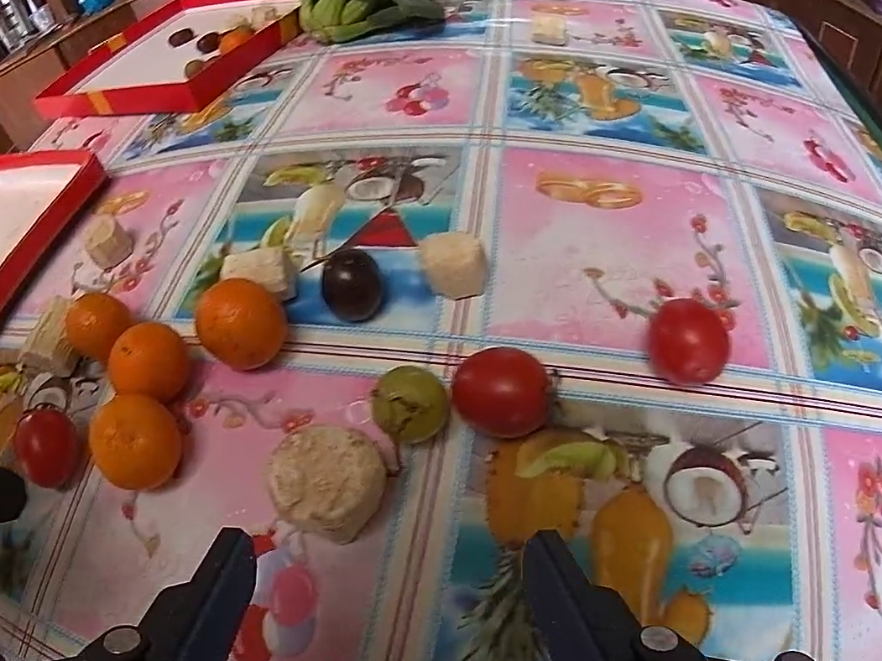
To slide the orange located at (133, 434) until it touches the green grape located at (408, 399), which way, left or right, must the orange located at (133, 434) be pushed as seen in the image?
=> right
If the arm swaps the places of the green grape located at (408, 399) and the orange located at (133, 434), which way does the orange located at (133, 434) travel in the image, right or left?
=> right
